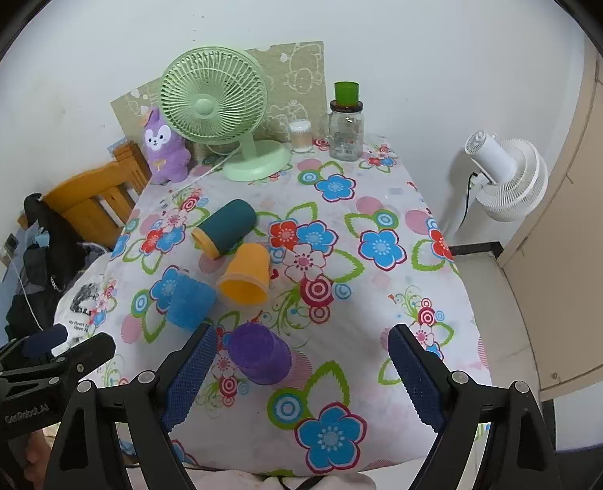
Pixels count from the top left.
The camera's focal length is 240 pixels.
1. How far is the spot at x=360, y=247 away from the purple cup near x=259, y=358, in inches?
Approximately 9.6 in
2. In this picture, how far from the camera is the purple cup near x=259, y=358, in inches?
Approximately 8.7 in
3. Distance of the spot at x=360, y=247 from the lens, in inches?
Approximately 15.3 in
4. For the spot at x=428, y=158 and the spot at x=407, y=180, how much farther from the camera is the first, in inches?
Approximately 8.2 in
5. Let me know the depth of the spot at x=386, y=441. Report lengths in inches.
Approximately 8.1 in
